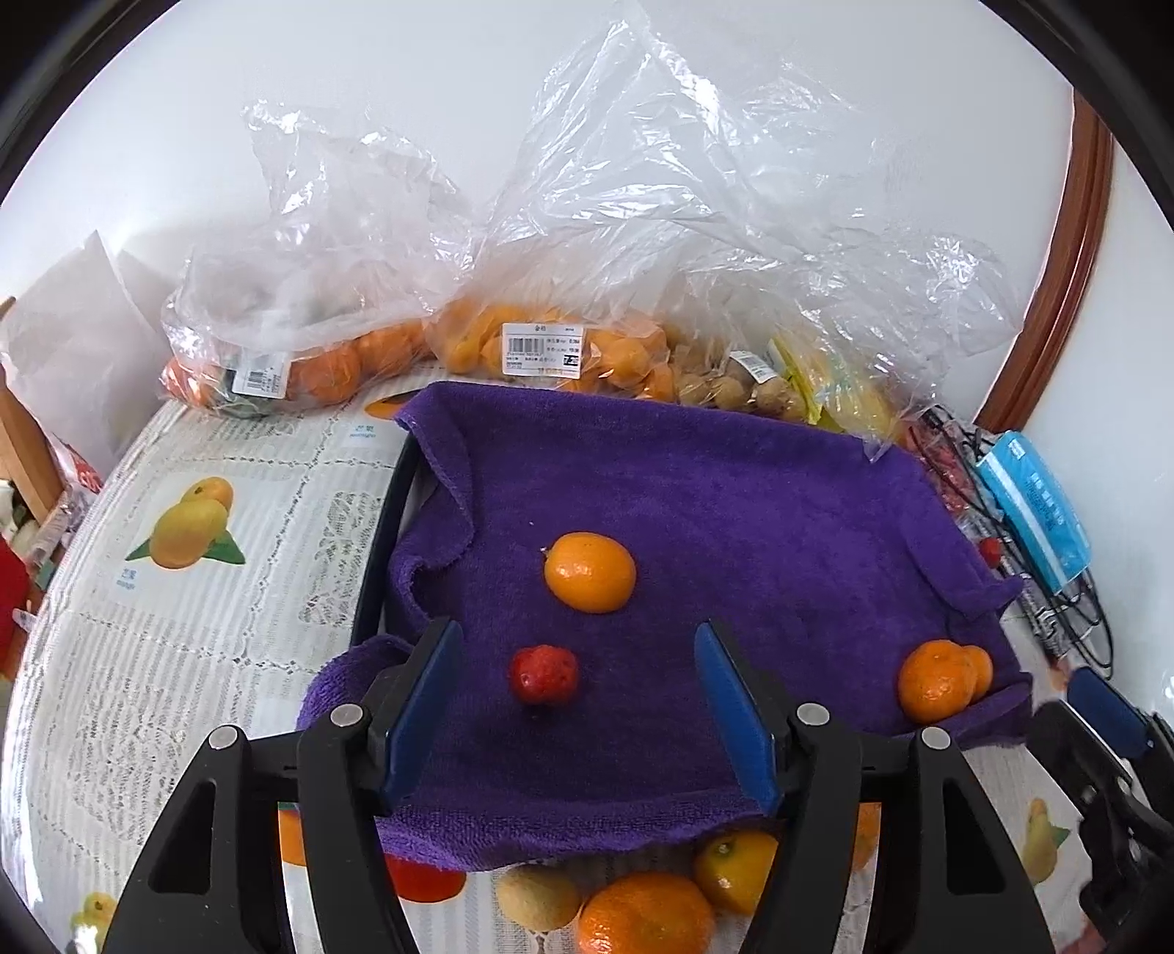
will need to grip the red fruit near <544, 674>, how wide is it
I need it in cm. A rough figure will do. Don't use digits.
Two centimetres.
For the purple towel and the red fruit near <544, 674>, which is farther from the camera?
The purple towel.
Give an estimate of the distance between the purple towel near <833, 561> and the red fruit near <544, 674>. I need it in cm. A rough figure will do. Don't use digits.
Eighteen centimetres.
